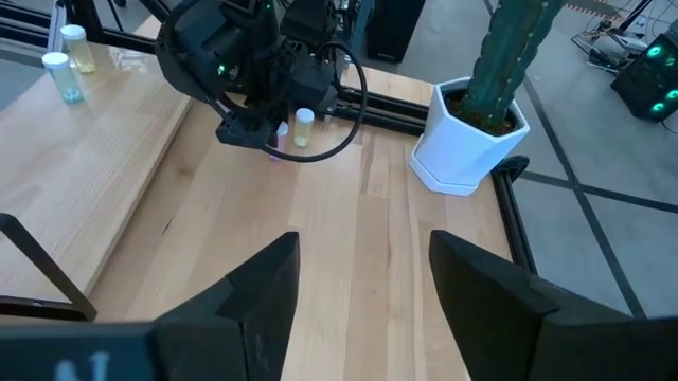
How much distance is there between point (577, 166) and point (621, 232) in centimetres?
51.3

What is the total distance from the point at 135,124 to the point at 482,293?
0.502m

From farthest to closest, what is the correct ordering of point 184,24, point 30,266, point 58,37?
point 58,37 → point 30,266 → point 184,24

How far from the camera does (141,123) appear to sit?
46.4 centimetres

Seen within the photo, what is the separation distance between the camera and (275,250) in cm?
8.9

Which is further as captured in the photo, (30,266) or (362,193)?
(362,193)

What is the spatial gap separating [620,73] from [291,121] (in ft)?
13.047

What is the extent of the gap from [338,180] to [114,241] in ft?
1.000

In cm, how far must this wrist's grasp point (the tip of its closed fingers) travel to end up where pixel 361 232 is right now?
37.9

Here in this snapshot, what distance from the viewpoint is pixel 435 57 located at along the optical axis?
8.914 ft

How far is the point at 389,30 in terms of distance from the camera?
7.691 feet

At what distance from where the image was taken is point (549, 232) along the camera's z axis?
1.802 m

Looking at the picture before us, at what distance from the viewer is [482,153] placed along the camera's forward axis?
1.578 ft

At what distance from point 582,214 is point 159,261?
2.246m

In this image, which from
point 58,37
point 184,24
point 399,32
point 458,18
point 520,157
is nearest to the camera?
point 184,24

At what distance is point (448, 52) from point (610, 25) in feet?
7.721

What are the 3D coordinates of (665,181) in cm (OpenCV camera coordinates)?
(230.1, -4.3, 236.8)

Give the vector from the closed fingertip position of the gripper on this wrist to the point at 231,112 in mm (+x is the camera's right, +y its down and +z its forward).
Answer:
(-124, -99, 256)

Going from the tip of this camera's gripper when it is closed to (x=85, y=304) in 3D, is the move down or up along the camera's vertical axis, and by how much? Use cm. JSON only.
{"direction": "down", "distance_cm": 9.3}

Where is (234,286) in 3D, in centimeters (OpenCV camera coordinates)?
(-2.1, 2.0, 6.8)

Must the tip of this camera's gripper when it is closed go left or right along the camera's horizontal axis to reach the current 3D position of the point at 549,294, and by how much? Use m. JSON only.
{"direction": "right", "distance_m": 0.030}

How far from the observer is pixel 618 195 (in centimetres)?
214.6

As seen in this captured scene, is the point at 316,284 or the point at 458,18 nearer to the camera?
the point at 316,284

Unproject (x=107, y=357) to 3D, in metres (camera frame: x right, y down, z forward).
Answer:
(-0.024, 0.017, 0.035)

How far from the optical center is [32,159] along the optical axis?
1.290ft

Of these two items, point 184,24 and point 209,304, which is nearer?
point 209,304

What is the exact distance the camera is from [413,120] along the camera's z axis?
668 millimetres
